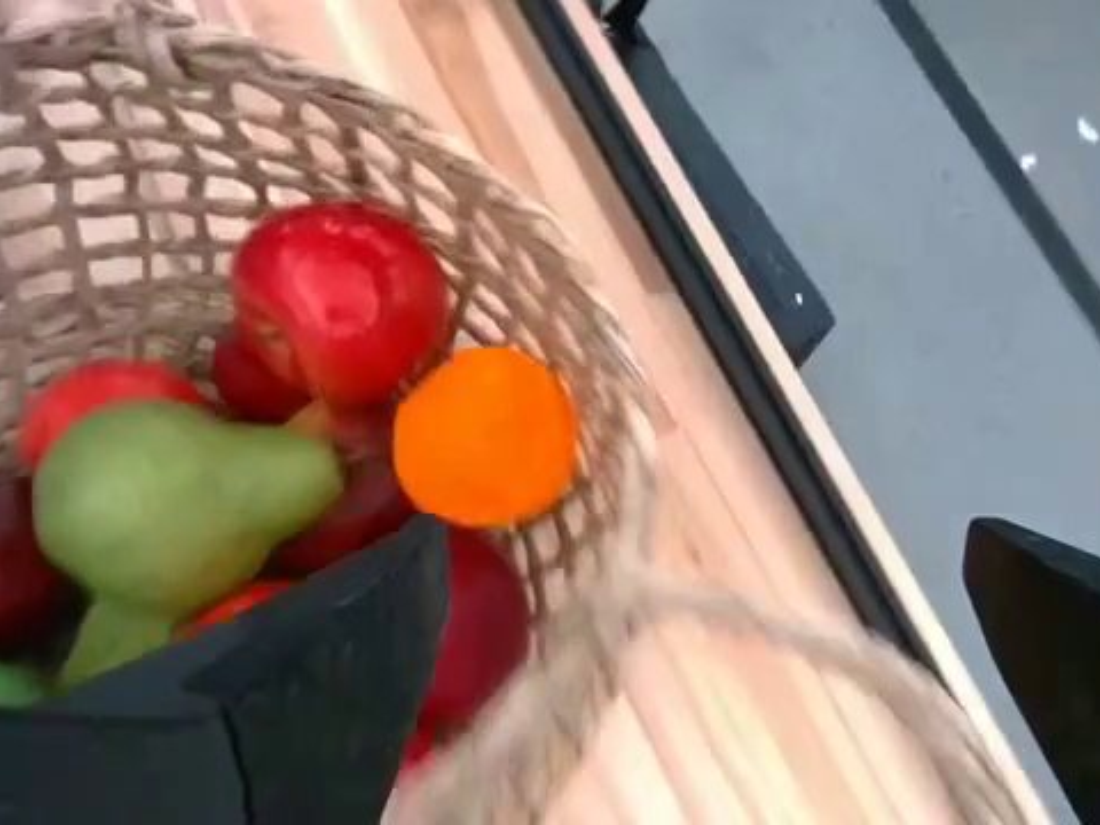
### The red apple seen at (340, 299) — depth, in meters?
0.273

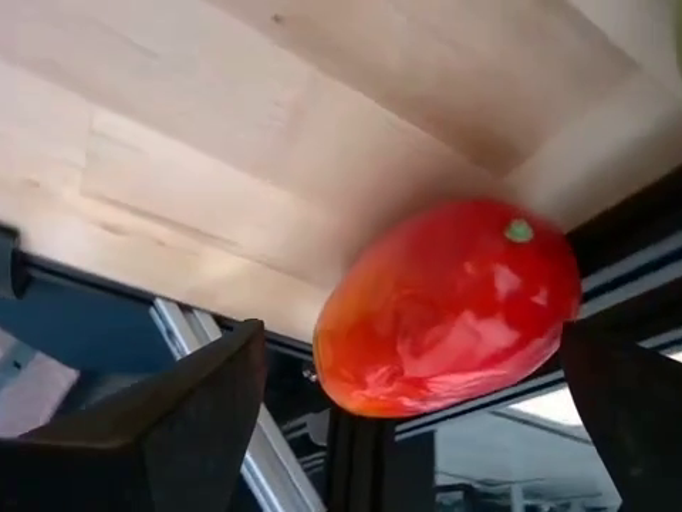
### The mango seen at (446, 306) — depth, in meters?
0.124

